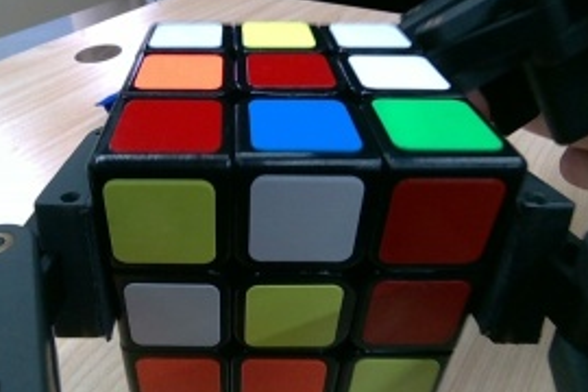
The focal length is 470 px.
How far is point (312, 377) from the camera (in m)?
0.09
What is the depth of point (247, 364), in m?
0.08
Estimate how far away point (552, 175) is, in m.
0.28
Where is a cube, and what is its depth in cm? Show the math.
Pixel: (290, 201)
Endpoints: (94, 213), (510, 213)
Apparent size = 510 − 94 = 416 px
True size ≈ 6.1 cm
Depth = focal length × true size ÷ apparent size = 470 × 6.1 ÷ 416 = 6.9 cm
